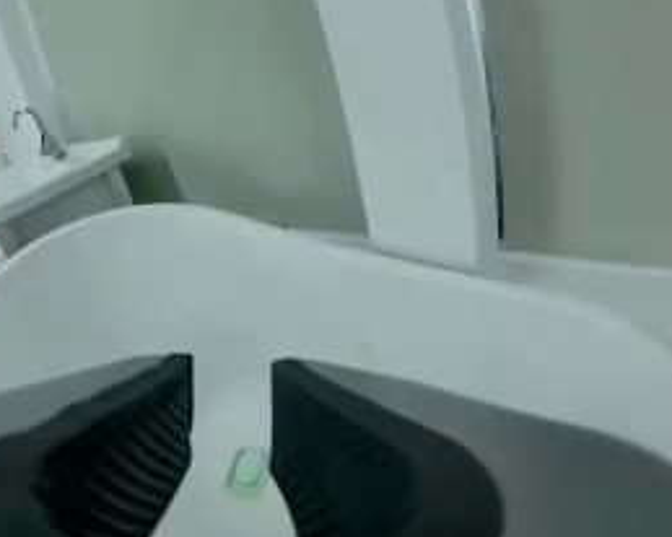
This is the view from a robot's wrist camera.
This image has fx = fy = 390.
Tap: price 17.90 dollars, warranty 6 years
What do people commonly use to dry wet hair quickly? A hair dryer
Which object lies further away from the lens, the bathtub seen at (424, 330) or point (341, 201)? Point (341, 201).
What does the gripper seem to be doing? Reaching for the small green object
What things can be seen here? Bathtub, small green object, gripper fingers, basin, tap, white panel, wall
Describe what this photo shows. Two dark, ridged gripper fingers reach into a white bathtub, with a small pale green object lying at the bottom between them. Behind the tub are a tall white panel and a plain greenish-grey wall. A white basin with a curved metal tap is at the upper left.
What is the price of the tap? The tap's price is 17.90 dollars.
